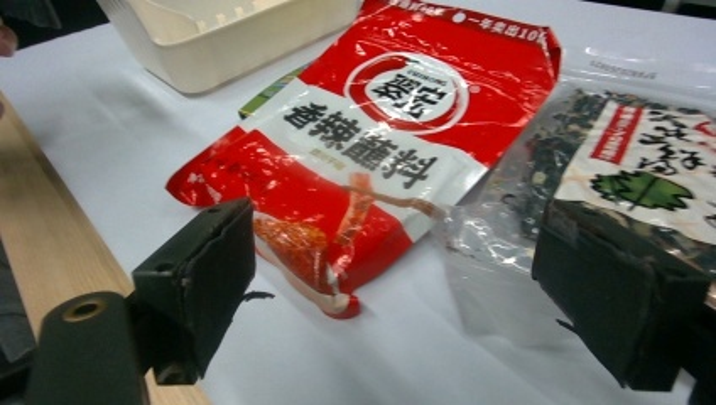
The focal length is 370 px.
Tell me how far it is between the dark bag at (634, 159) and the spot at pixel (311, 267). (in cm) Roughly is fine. About 16 centimeters
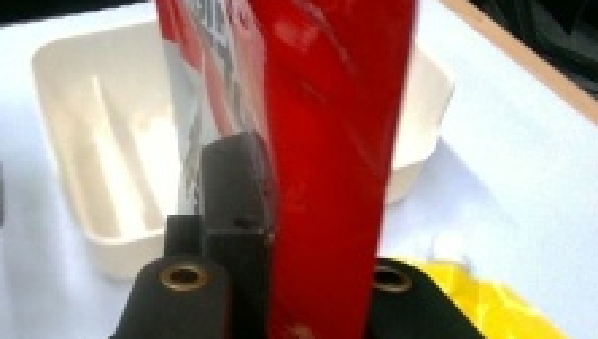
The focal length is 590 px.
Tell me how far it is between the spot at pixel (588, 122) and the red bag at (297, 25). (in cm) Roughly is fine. About 48 centimeters
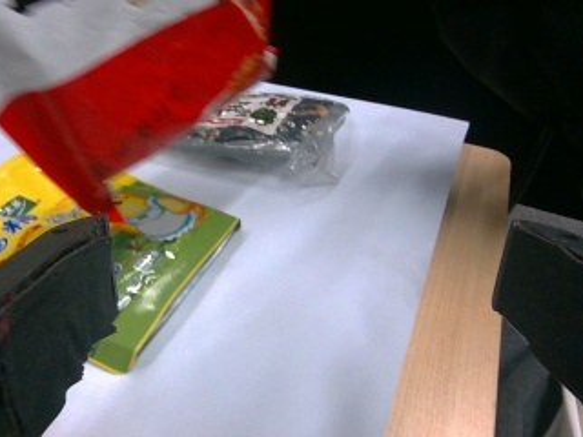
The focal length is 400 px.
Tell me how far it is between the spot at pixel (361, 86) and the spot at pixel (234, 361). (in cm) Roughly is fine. About 83 centimeters
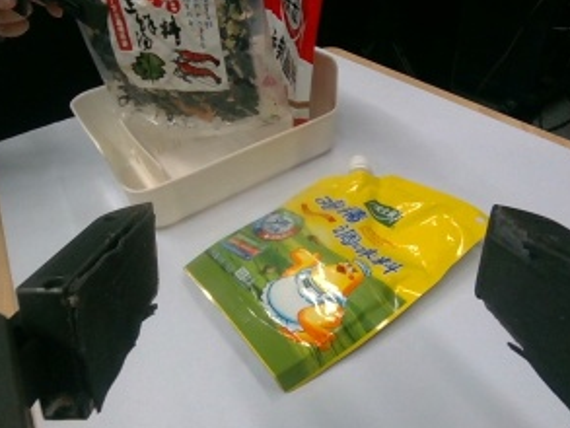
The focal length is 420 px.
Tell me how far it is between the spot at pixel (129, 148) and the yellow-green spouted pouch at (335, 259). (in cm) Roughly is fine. About 27 centimeters
